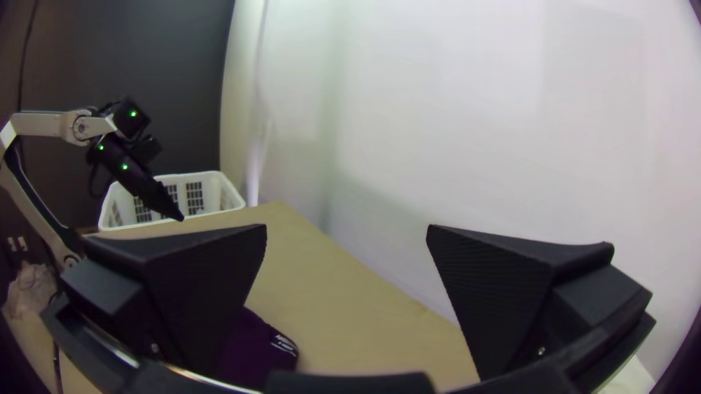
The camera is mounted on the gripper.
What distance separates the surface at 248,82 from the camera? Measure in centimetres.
113.5
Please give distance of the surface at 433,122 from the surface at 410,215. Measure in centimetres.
22.9
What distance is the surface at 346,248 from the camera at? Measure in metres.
0.770
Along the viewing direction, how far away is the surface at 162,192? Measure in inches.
12.4
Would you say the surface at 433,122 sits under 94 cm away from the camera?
Yes
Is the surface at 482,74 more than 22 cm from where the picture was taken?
Yes
